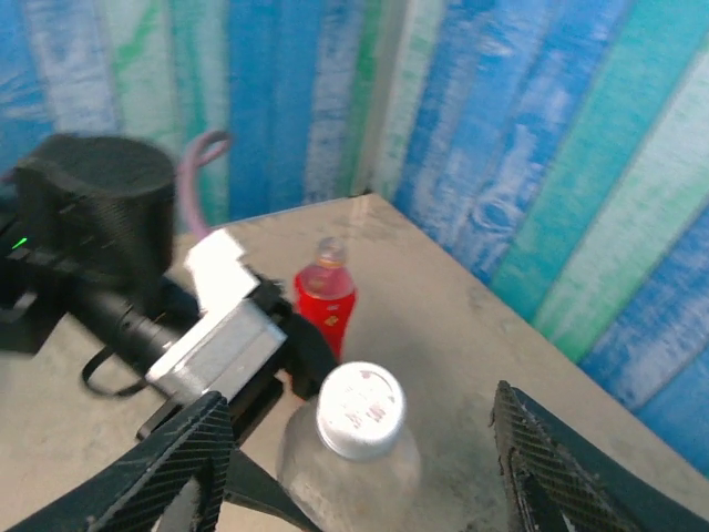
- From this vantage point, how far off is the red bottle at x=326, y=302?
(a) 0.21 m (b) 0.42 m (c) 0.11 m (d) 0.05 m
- b
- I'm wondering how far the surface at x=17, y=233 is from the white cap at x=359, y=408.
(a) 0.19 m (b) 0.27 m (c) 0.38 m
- a
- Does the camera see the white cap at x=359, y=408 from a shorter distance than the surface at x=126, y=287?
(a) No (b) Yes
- b
